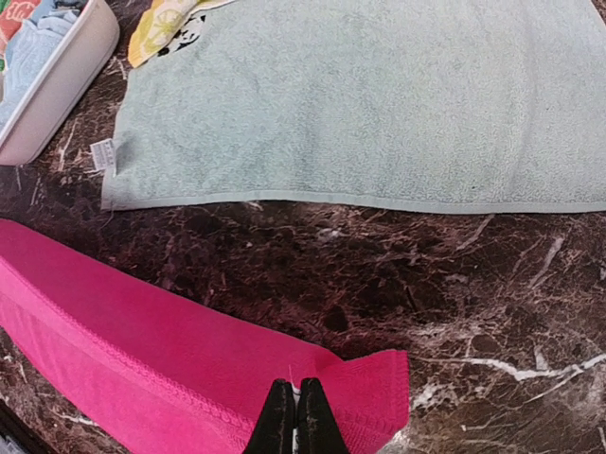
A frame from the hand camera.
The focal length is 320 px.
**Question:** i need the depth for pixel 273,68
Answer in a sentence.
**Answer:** I'd say 9.5 in.

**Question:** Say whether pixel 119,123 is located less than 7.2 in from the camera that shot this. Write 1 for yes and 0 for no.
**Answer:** 0

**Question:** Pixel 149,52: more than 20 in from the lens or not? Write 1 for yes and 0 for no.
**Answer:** 0

